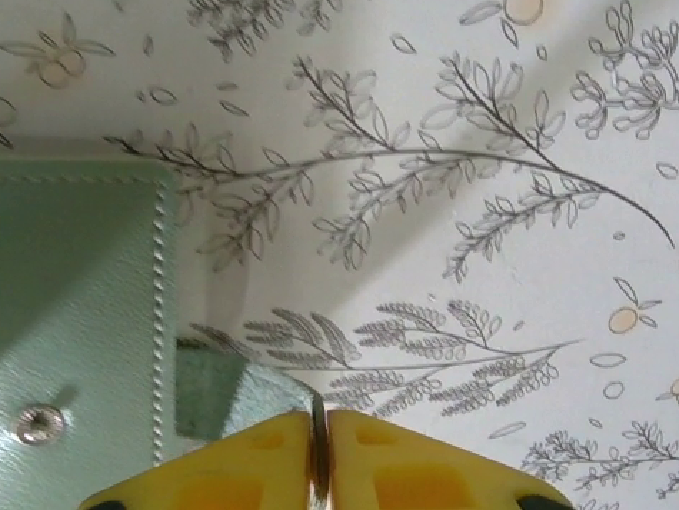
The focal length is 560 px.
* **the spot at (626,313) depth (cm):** 15.6
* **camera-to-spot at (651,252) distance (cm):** 15.0
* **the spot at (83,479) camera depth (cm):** 11.4
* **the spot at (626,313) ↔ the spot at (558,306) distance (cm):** 2.2
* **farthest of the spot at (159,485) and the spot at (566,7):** spot at (566,7)
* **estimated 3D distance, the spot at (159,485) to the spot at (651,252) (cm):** 13.5
